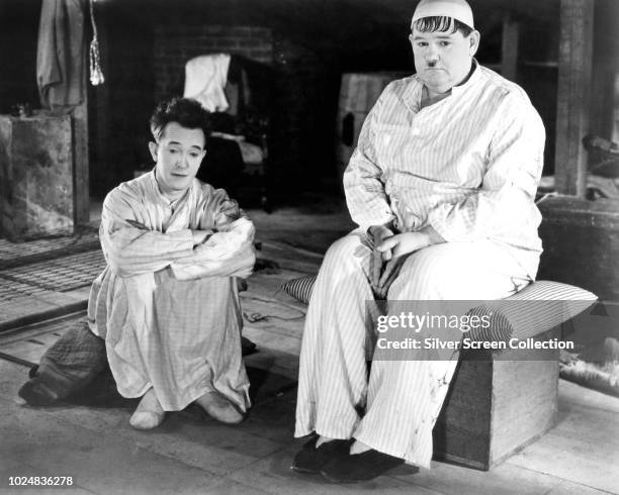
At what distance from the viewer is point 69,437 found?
343 centimetres

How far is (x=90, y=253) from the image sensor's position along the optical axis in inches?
263

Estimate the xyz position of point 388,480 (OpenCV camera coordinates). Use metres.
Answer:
(0.26, 0.78, 3.08)

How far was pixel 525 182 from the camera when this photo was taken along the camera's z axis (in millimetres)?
3244

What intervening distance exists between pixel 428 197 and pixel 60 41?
454cm

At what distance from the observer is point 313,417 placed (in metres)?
3.26

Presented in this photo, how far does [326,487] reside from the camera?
3.02 meters

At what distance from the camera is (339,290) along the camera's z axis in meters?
3.20

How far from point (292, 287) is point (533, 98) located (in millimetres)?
5197

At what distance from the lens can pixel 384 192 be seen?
11.6ft

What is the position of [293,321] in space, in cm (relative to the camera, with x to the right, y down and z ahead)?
(-8, 40, 500)

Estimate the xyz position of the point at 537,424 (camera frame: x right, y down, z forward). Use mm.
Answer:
(850, 662, 3447)

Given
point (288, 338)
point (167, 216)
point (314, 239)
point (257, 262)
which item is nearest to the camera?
point (167, 216)

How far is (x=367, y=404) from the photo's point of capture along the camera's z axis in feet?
10.3

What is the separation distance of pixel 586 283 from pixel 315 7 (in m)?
4.94

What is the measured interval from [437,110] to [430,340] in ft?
2.84

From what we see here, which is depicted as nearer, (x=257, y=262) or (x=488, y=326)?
(x=488, y=326)

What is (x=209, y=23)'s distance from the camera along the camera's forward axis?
9570mm

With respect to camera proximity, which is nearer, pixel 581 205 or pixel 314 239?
pixel 581 205

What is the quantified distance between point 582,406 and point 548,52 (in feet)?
16.2

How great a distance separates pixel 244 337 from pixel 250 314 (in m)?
0.61

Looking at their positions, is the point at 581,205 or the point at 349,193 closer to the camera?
the point at 349,193

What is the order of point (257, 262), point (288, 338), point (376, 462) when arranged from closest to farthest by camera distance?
point (376, 462) → point (288, 338) → point (257, 262)
